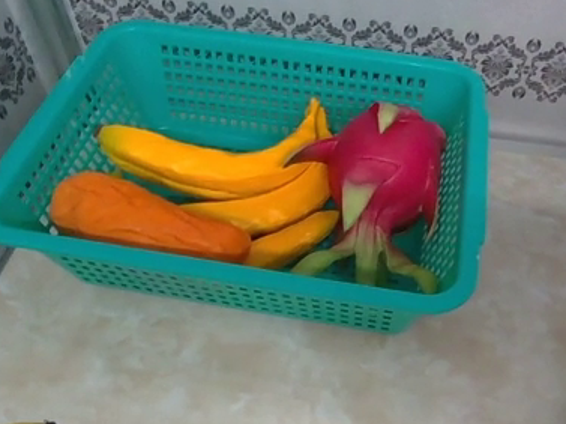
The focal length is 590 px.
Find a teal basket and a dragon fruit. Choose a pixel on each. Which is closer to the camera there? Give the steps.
Teal basket: pixel (222, 89), depth ≈ 57.2 cm
Dragon fruit: pixel (383, 161), depth ≈ 45.9 cm
Comparison: 45.9 < 57.2
Closer to the camera: dragon fruit
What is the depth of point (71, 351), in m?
0.459
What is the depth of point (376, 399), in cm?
44.5
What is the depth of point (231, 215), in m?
0.498
